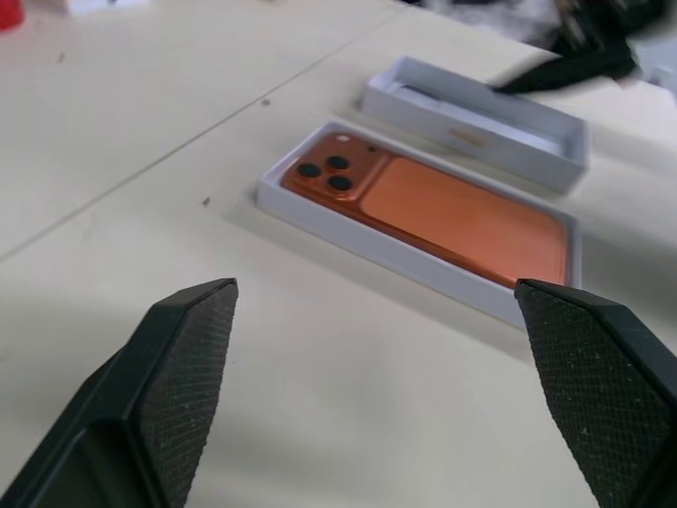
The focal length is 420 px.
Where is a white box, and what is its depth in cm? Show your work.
Location: (518, 142)
Endpoints: (374, 77), (586, 162)
Size in pixels = √((586 - 374)² + (162 - 77)²) = 228 px
True size ≈ 18.5 cm
Distance from the camera = focal length · true size / size in pixels = 420 · 18.5 / 228 = 34.1 cm
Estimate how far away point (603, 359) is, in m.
0.07
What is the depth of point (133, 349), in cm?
6.5
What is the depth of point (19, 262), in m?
0.18
